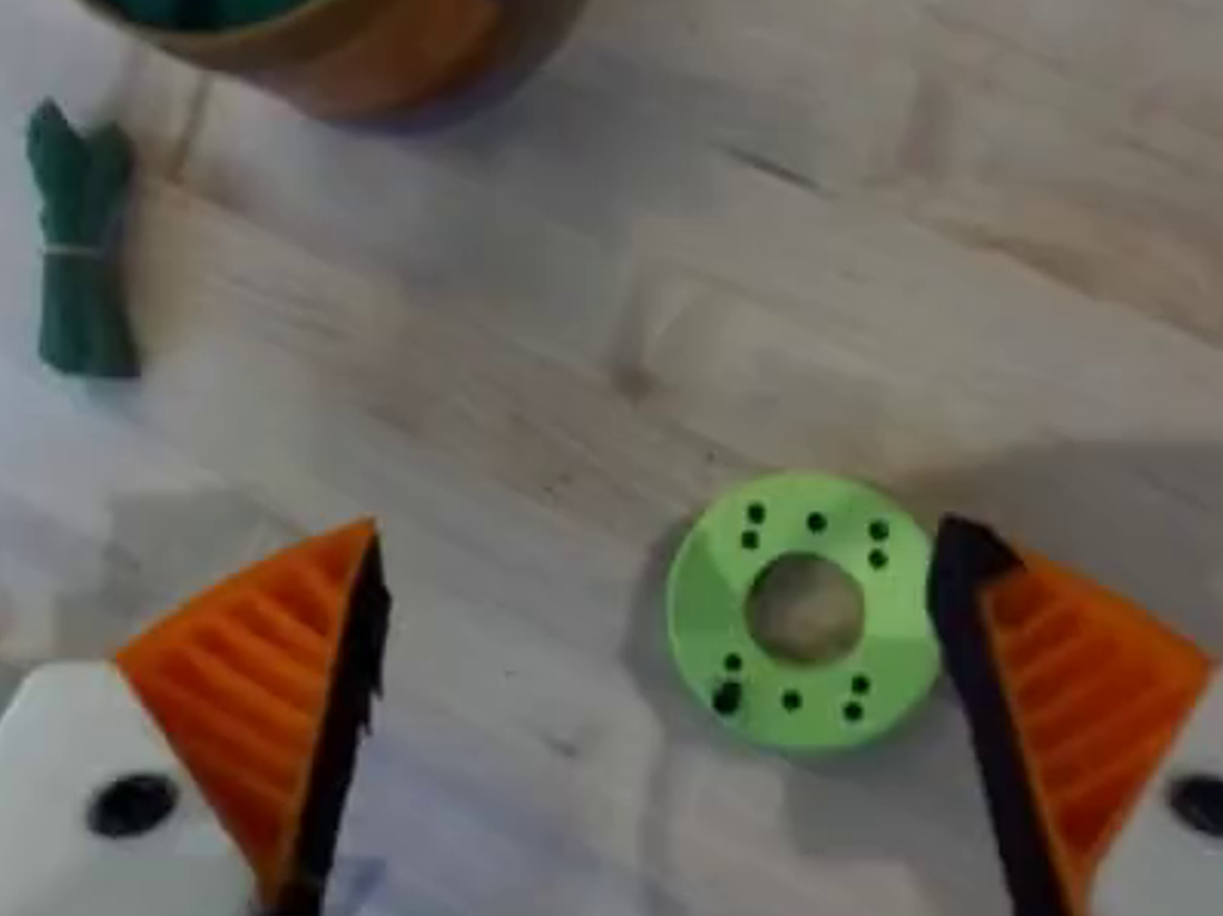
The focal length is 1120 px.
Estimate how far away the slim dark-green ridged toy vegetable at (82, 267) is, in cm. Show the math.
Real span ≈ 8.7 cm
Edge pixels: (80, 135), (84, 374)
Span in the image = √((84 − 80)² + (374 − 135)²) = 239 px
Depth = focal length × real span / span in the image = 1120 × 8.7 / 239 = 40.8 cm
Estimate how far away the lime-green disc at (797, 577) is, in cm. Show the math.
Real span ≈ 8.7 cm
Edge pixels: (790, 473), (811, 751)
Span in the image = √((811 − 790)² + (751 − 473)²) = 279 px
Depth = focal length × real span / span in the image = 1120 × 8.7 / 279 = 34.9 cm
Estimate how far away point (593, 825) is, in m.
0.383
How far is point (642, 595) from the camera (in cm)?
38.0
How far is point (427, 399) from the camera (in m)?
0.398
